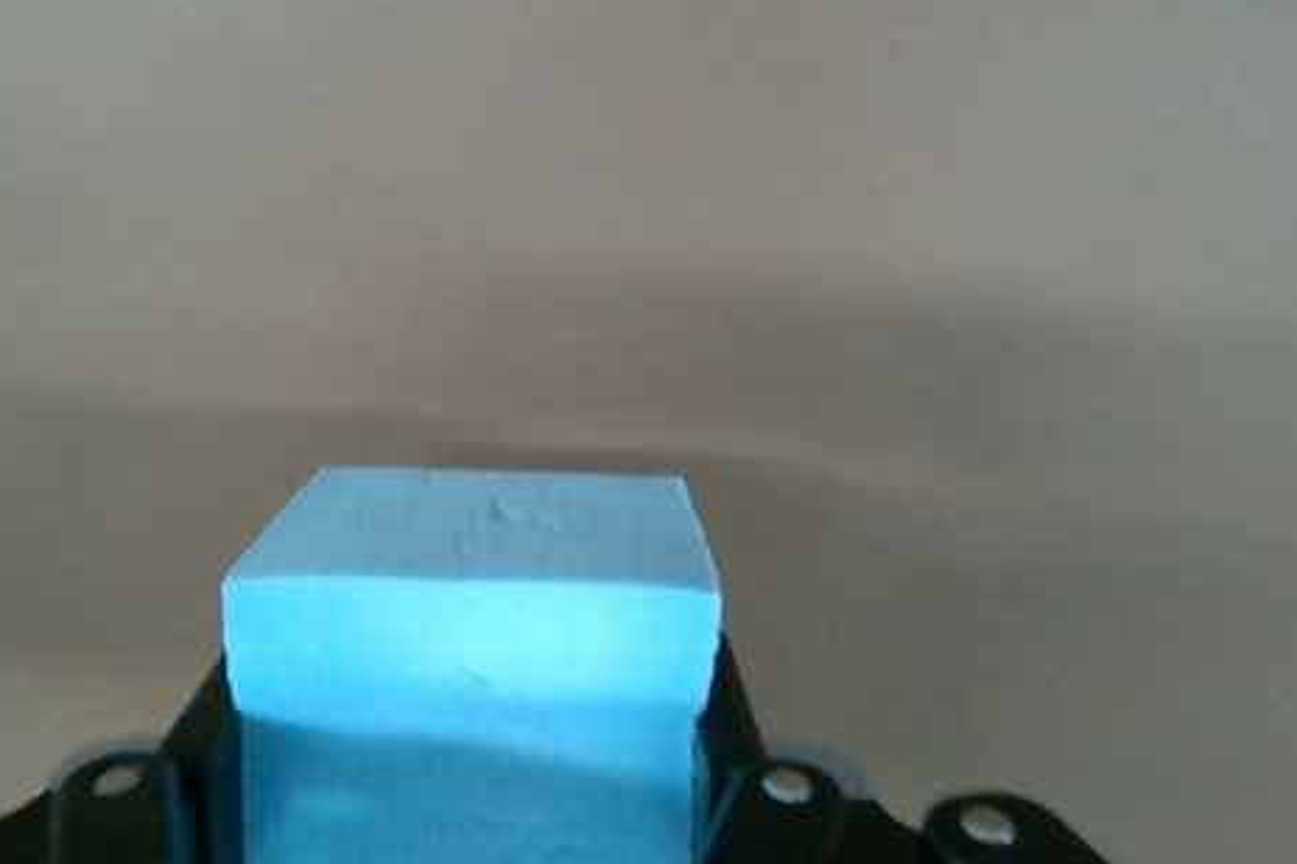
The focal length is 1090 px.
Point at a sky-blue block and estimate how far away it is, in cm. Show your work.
Position in the image: (471, 655)
Edges: (238, 711), (700, 711)
Span in pixels = 700 − 238 = 462 px
Physical span ≈ 5.7 cm
Depth = focal length × physical span / span in pixels = 1090 × 5.7 / 462 = 13.4 cm
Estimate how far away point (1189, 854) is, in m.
0.265
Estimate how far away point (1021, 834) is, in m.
0.103
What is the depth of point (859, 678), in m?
0.255
